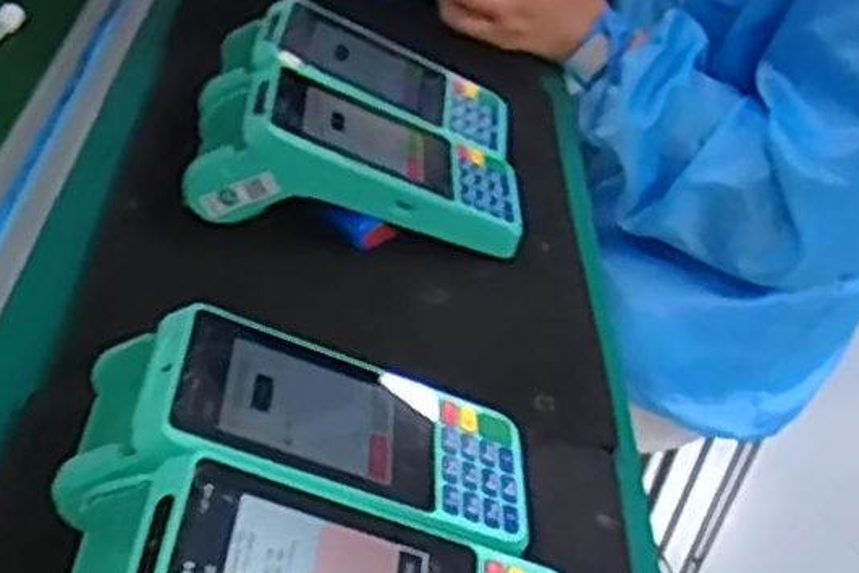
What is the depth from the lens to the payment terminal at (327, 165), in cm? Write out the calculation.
Opposite edges: (184, 172), (522, 216)
Actual size across the view ≈ 17.9 cm
Apparent size = √((522 - 184)² + (216 - 172)²) = 341 px
Focal length ≈ 1070 px
Depth = focal length · actual size / apparent size = 1070 · 17.9 / 341 = 56.2 cm
